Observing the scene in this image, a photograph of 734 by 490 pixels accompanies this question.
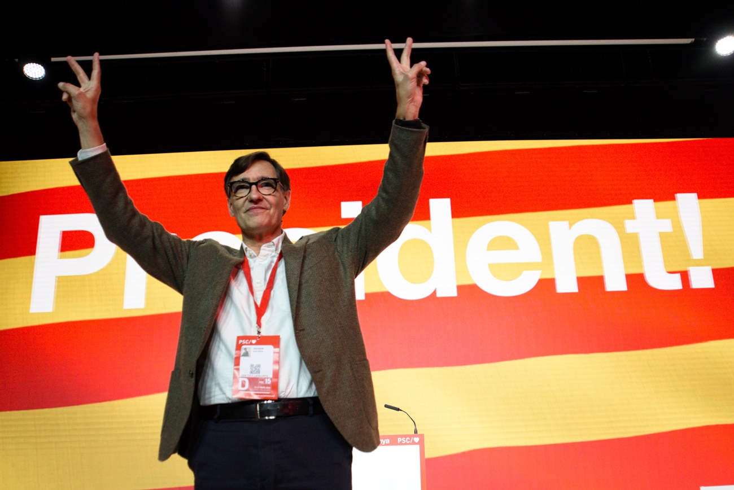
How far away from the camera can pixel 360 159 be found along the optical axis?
11.3 feet

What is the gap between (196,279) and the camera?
57.2 inches

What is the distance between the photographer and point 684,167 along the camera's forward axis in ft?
11.3

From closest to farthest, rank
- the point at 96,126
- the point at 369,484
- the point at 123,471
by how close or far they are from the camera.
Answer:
1. the point at 96,126
2. the point at 369,484
3. the point at 123,471

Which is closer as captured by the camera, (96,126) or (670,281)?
(96,126)

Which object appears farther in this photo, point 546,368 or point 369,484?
point 546,368

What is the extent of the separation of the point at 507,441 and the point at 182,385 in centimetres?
207

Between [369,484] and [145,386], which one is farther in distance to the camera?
[145,386]

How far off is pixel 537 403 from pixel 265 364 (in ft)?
6.88

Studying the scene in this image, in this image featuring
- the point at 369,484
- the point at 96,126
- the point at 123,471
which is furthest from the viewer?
the point at 123,471

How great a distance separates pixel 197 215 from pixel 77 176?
6.54 ft

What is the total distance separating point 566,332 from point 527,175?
90 cm

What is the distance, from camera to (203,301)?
1.40 meters

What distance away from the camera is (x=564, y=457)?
2.94 metres

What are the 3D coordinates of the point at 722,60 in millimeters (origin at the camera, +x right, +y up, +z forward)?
(2165, 1121, 3658)

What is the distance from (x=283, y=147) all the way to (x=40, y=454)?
203 cm

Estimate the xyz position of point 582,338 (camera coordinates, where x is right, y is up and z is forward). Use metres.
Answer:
(1.12, -0.49, 3.12)

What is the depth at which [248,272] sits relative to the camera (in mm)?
1505

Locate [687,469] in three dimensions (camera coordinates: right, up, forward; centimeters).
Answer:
(155, -109, 291)

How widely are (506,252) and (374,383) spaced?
3.31 feet

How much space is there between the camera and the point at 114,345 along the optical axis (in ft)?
10.3

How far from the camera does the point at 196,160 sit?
348 centimetres

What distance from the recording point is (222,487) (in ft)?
4.04
